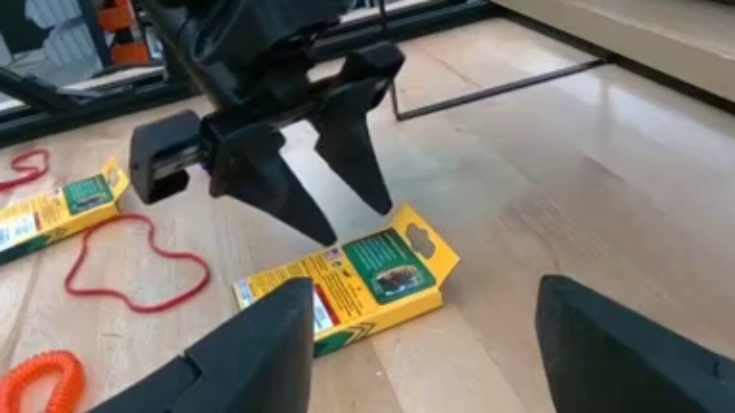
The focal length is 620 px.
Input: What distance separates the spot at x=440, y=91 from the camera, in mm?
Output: Looks like 569 mm.
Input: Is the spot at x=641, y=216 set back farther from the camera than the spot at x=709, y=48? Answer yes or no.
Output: Yes
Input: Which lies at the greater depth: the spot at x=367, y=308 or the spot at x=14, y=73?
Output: It's the spot at x=14, y=73.
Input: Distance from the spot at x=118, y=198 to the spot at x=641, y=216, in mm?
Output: 364 mm or so.
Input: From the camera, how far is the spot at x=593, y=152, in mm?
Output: It's about 424 mm away.
